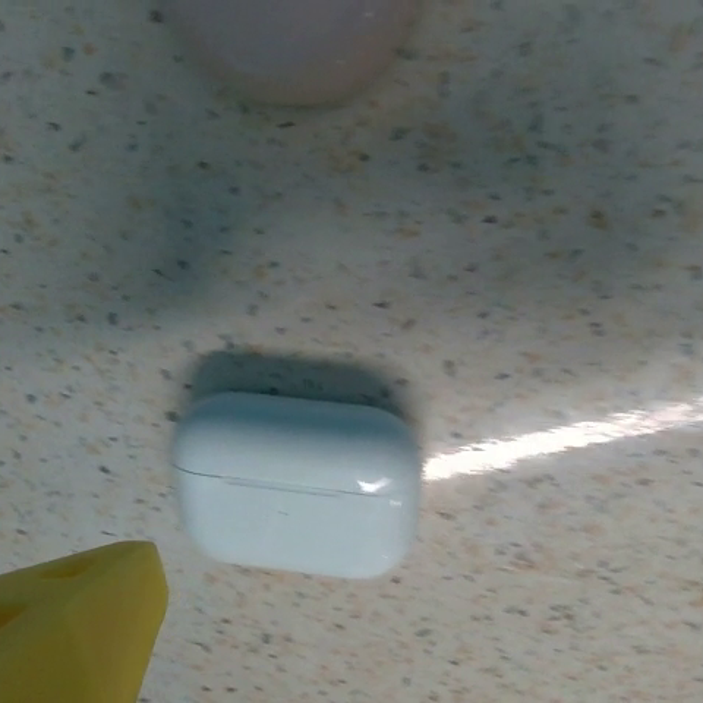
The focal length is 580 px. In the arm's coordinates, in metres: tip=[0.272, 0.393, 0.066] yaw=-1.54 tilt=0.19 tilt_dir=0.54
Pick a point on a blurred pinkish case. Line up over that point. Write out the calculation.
Blurred pinkish case: pixel (289, 44)
Going straight down, the gripper lands at: (451, 434)
Error right in the picture ≈ -0.027 m
Error up in the picture ≈ 0.085 m
Picture right, in the arm's axes = (cos(yaw), sin(yaw)) = (cos(-1.54), sin(-1.54)) = (0.031, -1.000)
Picture up, in the arm's axes = (-sin(yaw), cos(yaw)) = (1.000, 0.031)
Move = error right × picture right + error up × picture up = -0.027 × (0.031, -1.000) + 0.085 × (1.000, 0.031) = (0.084, 0.030) m
Target = tip + move = (0.272, 0.393) + (0.084, 0.030) = (0.356, 0.423) m
Distance to move = √(0.084² + 0.030²) = 0.089 m
Already lined up (within 0.02 m)? 0.089 ≥ 0.02, so no
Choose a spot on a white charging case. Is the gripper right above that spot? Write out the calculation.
White charging case: pixel (296, 484)
Going straight down, the gripper lands at: (451, 434)
Error right in the picture ≈ -0.033 m
Error up in the picture ≈ -0.003 m
Picture right, in the arm's axes = (cos(yaw), sin(yaw)) = (cos(-1.54), sin(-1.54)) = (0.031, -1.000)
Picture up, in the arm's axes = (-sin(yaw), cos(yaw)) = (1.000, 0.031)
Move = error right × picture right + error up × picture up = -0.033 × (0.031, -1.000) + (-0.003) × (1.000, 0.031) = (-0.004, 0.033) m
Target = tip + move = (0.272, 0.393) + (-0.004, 0.033) = (0.268, 0.426) m
Distance to move = √((-0.004)² + 0.033²) = 0.033 m
Lined up (within 0.02 m)? 0.033 ≥ 0.02, so no
